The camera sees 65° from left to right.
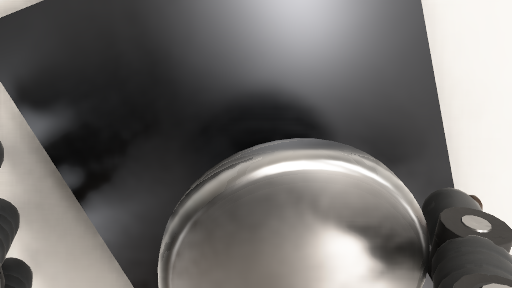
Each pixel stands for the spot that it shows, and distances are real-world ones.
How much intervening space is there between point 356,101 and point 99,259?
126 mm

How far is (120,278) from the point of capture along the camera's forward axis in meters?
0.178

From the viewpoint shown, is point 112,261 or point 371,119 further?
point 112,261

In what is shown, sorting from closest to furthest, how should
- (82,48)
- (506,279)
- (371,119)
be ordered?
1. (506,279)
2. (82,48)
3. (371,119)

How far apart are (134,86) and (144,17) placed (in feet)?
0.076

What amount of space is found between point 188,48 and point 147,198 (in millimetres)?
59

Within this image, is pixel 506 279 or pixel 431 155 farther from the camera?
pixel 431 155

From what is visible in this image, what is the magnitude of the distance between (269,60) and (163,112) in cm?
4.1

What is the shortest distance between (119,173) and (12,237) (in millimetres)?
40

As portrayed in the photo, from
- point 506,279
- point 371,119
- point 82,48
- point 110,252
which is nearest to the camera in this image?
point 506,279

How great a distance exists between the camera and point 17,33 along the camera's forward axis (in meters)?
0.126

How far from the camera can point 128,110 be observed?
0.139 m

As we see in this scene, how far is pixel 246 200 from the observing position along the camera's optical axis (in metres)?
0.097

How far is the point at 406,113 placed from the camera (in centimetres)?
15.0

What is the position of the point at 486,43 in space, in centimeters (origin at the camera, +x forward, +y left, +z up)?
(15.3, -8.8, 3.9)

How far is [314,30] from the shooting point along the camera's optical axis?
135 millimetres

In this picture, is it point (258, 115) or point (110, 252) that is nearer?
point (258, 115)

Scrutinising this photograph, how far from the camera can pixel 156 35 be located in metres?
0.130

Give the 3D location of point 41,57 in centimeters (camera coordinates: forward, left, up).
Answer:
(13.0, 6.9, 2.8)

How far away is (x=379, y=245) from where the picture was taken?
0.106 metres

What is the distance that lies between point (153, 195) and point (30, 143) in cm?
5.0

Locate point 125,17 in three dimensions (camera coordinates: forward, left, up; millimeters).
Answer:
(127, 42, 40)

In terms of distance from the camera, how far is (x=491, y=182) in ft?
0.586
